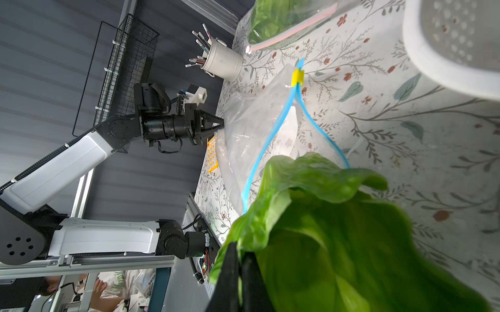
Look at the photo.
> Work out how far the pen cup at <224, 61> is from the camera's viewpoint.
about 55.4 centimeters
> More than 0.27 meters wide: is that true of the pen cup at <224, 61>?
no
